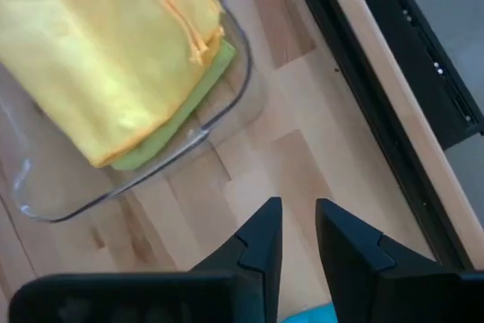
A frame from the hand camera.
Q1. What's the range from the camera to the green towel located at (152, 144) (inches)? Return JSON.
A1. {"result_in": 9.6}

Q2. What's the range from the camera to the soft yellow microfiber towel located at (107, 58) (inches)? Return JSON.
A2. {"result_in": 7.9}

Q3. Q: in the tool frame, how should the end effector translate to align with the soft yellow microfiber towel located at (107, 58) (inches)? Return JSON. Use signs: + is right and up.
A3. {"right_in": -5.1, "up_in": 2.0}

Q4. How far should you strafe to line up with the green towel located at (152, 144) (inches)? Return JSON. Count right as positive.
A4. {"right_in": -4.6}

